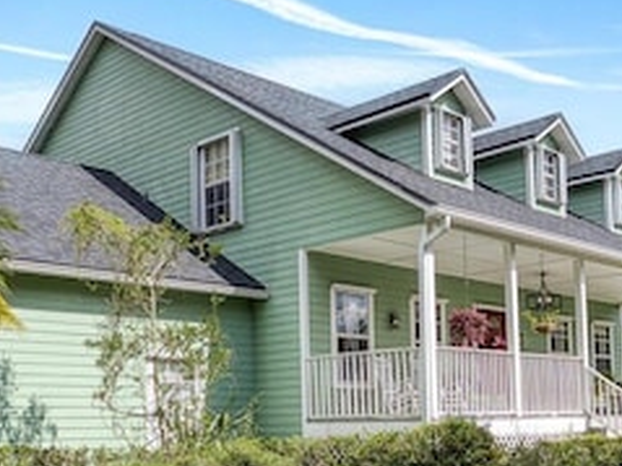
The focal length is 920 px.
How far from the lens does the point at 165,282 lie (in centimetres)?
1395

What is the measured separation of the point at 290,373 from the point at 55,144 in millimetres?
8520

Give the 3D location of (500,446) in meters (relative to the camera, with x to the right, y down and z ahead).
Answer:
(2.68, 3.07, 13.24)

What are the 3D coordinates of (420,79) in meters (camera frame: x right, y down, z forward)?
(2.02, -2.88, 18.18)

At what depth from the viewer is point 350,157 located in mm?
15148

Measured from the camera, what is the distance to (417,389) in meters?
14.3

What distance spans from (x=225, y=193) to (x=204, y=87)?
2007 millimetres

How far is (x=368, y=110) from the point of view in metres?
17.4

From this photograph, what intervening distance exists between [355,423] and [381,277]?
407 centimetres

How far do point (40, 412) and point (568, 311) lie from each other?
14.7 meters

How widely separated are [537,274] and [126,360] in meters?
11.2

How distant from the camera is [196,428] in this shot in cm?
1247

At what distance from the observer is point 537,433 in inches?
611

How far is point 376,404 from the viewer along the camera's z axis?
14698mm

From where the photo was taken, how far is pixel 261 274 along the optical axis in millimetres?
16395

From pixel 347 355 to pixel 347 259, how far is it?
2.73m

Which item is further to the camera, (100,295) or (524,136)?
(524,136)

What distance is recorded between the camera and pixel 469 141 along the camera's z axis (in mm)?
17907

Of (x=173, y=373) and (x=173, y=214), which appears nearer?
(x=173, y=373)

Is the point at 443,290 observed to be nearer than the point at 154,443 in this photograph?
No

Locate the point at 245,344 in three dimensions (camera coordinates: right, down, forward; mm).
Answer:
(-1184, 2011, 16232)
